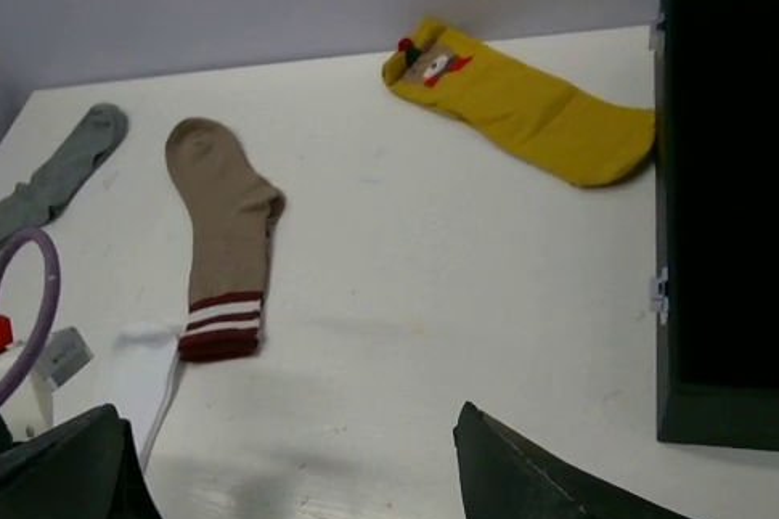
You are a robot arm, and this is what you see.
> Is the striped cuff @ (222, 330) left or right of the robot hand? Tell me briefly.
Left.
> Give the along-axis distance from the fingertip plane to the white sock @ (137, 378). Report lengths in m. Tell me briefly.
0.258 m in the pointing direction.
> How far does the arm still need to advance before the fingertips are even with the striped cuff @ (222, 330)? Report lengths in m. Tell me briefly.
The striped cuff @ (222, 330) is 0.278 m ahead.
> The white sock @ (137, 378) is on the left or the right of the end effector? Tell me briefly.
Easy: left.
